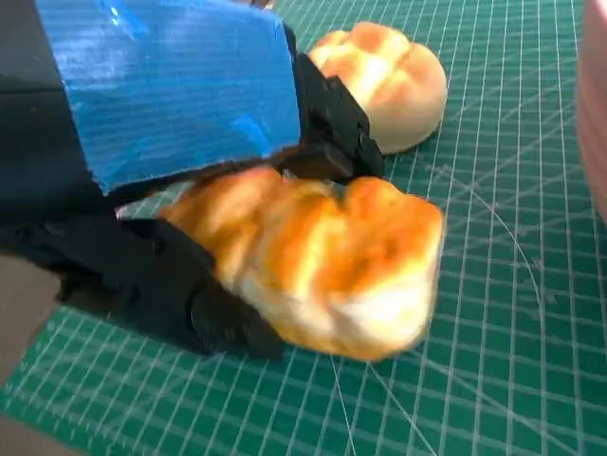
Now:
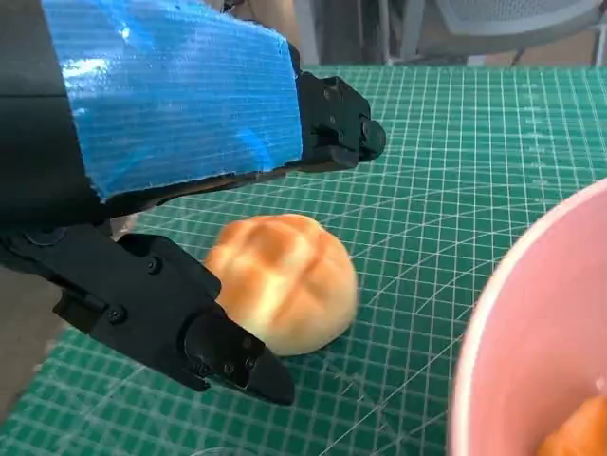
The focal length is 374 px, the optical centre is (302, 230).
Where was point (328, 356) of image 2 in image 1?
[417, 156]
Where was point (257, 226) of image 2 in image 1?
[350, 34]
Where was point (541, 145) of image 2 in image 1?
out of view
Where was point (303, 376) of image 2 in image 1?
[394, 171]
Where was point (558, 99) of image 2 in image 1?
out of view
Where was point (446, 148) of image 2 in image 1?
[523, 0]
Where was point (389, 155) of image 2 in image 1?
[463, 12]
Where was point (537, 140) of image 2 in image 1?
out of view
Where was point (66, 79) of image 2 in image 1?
moved
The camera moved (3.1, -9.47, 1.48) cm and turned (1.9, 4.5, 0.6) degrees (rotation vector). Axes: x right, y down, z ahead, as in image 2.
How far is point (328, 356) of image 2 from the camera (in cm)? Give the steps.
Same point in image 1: (417, 156)
Lens distortion: small
With the camera's turn undone = (417, 156) rotated by (-1.9, -4.5, -0.6) degrees = (384, 169)
Disparity in y = 169 - 356 = -187 px
Pixels from centre = 169 - 230 = -61 px
Depth = (focal length * move down - pixels from centre * move ahead) / disparity = (374 * (-9.47) - (-61) * 1.48) / (-187) = (-3541.78 - (-90.28)) / (-187) = -3451.5 / (-187) = 18.5 cm
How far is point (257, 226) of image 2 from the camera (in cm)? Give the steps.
Same point in image 1: (350, 34)
Lens distortion: small
With the camera's turn undone = (350, 34) rotated by (-1.9, -4.5, -0.6) degrees = (318, 50)
Disparity in y = 50 - 226 = -176 px
Pixels from centre = 50 - 230 = -180 px
Depth = (focal length * move down - pixels from centre * move ahead) / disparity = (374 * (-9.47) - (-180) * 1.48) / (-176) = (-3541.78 - (-266.4)) / (-176) = -3275.38 / (-176) = 18.6 cm
